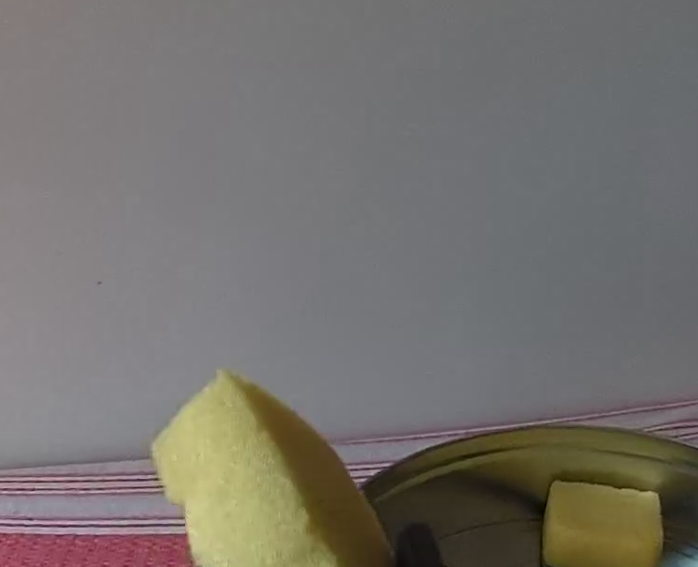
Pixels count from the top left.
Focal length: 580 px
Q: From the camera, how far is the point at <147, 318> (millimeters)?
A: 390mm
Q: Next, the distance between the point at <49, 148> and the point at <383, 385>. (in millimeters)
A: 298mm
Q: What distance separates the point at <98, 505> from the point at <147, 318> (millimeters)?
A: 135mm
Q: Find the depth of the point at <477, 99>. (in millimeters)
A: 389mm
